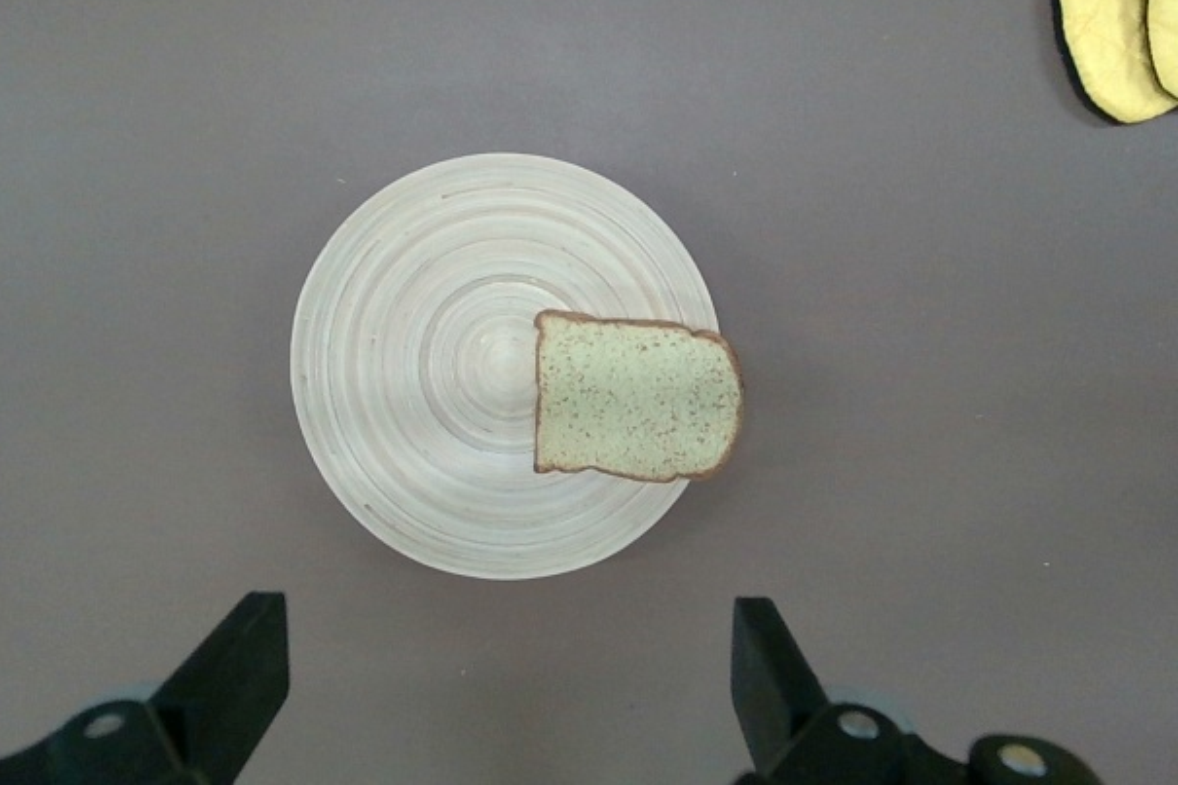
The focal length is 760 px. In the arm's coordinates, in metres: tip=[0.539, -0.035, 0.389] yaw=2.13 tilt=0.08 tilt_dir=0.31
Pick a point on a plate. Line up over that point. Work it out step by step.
Plate: pixel (439, 417)
Going straight down, the gripper lands at: (556, 329)
Gap right in the image: about -0.088 m
Gap up in the image: about -0.067 m
Image right, in the arm's axes = (cos(yaw), sin(yaw)) = (cos(2.13), sin(2.13)) = (-0.531, 0.848)
Image up, in the arm's axes = (-sin(yaw), cos(yaw)) = (-0.848, -0.531)
Move = gap right * image right + gap up * image up = -0.088 * (-0.531, 0.848) + (-0.067) * (-0.848, -0.531) = (0.104, -0.039) m
Target = tip + move = (0.539, -0.035) + (0.104, -0.039) = (0.643, -0.074) m
Length of the move = sqrt(0.104^2 + (-0.039)^2) = 0.111 m
Lined up before moving (within 0.02 m)? 0.111 >= 0.02, so no
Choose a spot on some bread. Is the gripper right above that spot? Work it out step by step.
Bread: pixel (639, 398)
Going straight down, the gripper lands at: (556, 329)
Gap right in the image: about 0.056 m
Gap up in the image: about -0.044 m
Image right, in the arm's axes = (cos(yaw), sin(yaw)) = (cos(2.13), sin(2.13)) = (-0.531, 0.848)
Image up, in the arm's axes = (-sin(yaw), cos(yaw)) = (-0.848, -0.531)
Move = gap right * image right + gap up * image up = 0.056 * (-0.531, 0.848) + (-0.044) * (-0.848, -0.531) = (0.008, 0.071) m
Target = tip + move = (0.539, -0.035) + (0.008, 0.071) = (0.547, 0.036) m
Length of the move = sqrt(0.008^2 + 0.071^2) = 0.071 m
Lined up (within 0.02 m)? 0.071 >= 0.02, so no
